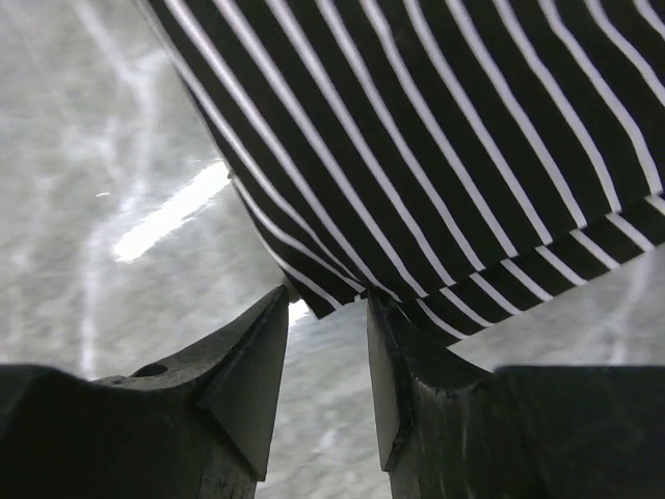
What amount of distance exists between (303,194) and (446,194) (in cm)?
4.6

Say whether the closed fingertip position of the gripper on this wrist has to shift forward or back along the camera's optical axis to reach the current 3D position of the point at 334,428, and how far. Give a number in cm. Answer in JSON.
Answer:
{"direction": "forward", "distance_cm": 3.0}

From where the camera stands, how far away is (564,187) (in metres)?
0.128

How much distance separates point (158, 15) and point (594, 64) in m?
0.125

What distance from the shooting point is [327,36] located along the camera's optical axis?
11.4 centimetres

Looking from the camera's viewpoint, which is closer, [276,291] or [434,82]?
[434,82]

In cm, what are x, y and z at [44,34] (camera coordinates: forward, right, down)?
(12.0, -8.8, -6.3)

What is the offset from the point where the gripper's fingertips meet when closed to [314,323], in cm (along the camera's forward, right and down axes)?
(0.8, -0.5, 1.1)

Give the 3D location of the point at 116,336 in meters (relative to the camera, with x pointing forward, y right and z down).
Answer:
(0.165, -0.091, 0.036)

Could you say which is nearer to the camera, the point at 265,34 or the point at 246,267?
the point at 265,34

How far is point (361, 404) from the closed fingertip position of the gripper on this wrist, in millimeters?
55

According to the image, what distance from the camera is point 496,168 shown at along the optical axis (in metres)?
0.126

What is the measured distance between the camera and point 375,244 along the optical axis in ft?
0.457

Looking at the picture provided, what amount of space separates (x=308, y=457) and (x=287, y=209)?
0.121 m

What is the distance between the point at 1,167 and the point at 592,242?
0.202m

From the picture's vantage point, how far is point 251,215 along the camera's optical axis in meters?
0.140

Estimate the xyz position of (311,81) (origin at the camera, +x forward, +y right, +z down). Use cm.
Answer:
(12.0, -0.9, -4.9)

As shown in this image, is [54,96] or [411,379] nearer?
[411,379]

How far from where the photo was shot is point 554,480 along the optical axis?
2.9 cm

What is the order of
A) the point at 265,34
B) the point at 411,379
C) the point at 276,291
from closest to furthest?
the point at 411,379
the point at 265,34
the point at 276,291

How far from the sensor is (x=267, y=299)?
13.0cm

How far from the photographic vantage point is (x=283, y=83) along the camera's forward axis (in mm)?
120

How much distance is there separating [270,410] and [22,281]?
4.51 inches

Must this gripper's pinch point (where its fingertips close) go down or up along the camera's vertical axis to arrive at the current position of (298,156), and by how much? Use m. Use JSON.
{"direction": "up", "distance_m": 0.047}

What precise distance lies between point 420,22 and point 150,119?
0.285ft

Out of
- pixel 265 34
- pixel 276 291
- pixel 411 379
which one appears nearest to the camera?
pixel 411 379

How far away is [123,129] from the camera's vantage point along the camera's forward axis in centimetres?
13.1
